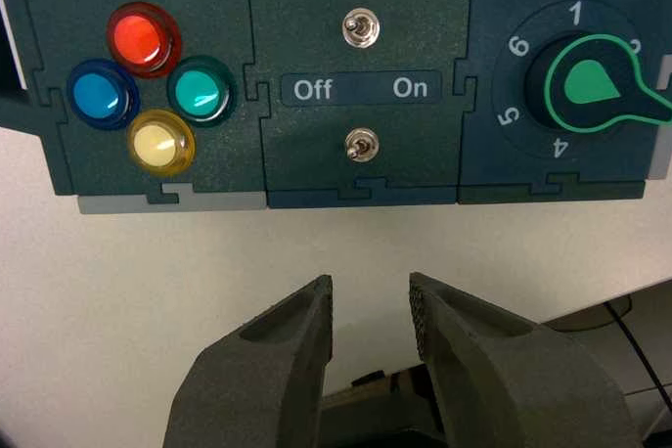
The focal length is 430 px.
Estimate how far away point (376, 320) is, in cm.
34.8
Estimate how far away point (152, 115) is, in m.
0.202
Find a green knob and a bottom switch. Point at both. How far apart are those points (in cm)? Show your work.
Green knob: at (596, 86), depth ≈ 18.2 cm
Bottom switch: at (360, 144), depth ≈ 20.9 cm
Difference in the image plane ≈ 10.3 cm
Depth difference = 20.9 - 18.2 = 2.7 cm
Straight-line distance = √(difference in the image plane² + depth difference²) = √(10.3² + 2.7²) = 10.6 cm
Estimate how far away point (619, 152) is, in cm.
21.3
